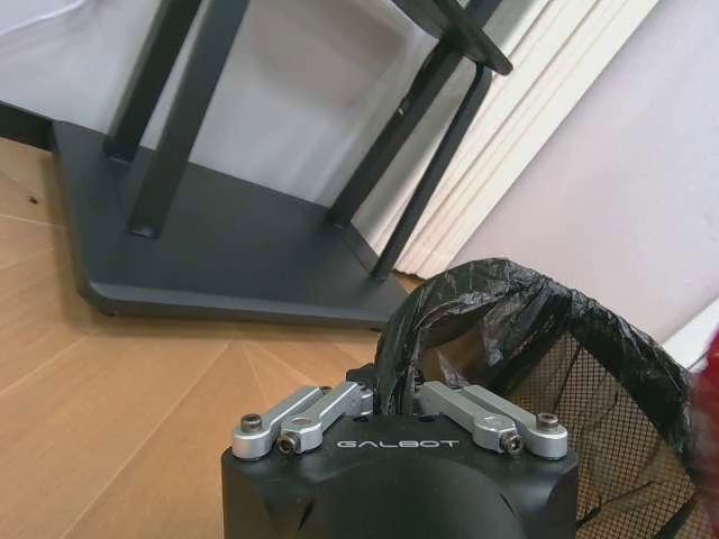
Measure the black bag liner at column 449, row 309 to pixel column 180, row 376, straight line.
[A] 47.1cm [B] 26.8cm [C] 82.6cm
[A]
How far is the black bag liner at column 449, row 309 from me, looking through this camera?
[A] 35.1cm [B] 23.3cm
[B]
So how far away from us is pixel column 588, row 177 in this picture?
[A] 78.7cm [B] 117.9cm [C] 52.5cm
[B]
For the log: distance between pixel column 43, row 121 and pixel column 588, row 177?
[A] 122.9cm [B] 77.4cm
[A]
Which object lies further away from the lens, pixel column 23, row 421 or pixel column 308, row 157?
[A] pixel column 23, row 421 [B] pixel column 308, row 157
[B]
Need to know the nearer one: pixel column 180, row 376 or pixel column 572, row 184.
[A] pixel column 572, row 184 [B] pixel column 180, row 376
[B]
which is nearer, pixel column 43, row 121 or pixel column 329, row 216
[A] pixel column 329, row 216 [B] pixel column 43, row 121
[B]
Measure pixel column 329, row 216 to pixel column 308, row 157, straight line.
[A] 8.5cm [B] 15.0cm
[B]
